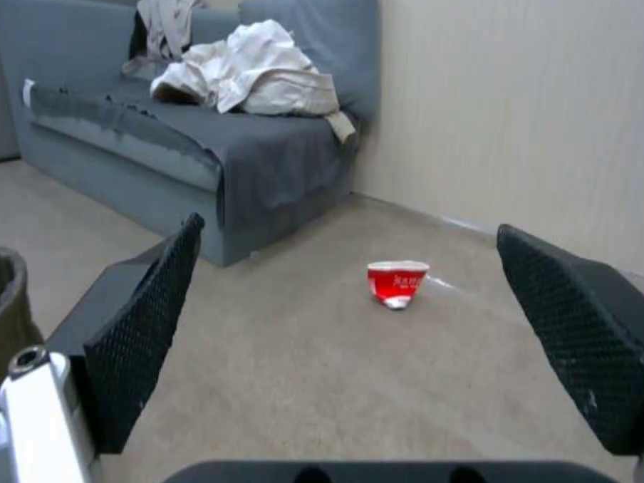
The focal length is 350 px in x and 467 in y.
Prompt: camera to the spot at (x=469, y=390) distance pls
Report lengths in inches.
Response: In camera coordinates, the spot at (x=469, y=390) has a depth of 26.6 in.

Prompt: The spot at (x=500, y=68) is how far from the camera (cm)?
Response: In camera coordinates, the spot at (x=500, y=68) has a depth of 116.6 cm.

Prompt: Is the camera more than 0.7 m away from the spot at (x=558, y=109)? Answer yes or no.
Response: yes

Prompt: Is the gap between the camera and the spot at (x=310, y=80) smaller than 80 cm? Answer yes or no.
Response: no

